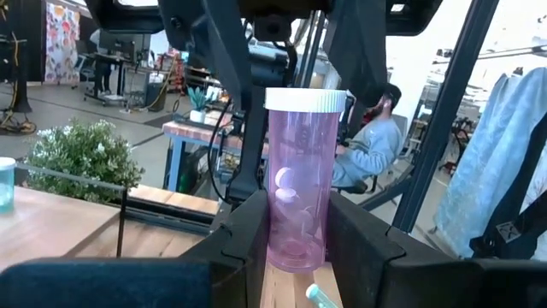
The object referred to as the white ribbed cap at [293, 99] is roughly 0.026 m long.
